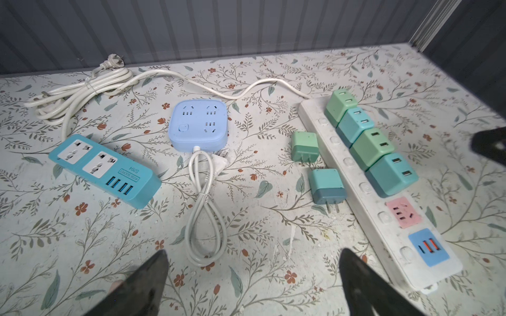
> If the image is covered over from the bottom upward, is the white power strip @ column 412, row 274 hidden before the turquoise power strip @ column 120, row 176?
yes
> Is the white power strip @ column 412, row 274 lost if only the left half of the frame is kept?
yes
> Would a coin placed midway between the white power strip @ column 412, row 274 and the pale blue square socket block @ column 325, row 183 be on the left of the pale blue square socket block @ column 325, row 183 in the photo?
no
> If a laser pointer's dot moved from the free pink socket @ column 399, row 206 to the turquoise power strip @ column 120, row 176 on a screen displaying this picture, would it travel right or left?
left
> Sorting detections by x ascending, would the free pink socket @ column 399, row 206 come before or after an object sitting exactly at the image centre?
after
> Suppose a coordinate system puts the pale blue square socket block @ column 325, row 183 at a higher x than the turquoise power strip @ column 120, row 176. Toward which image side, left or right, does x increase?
right
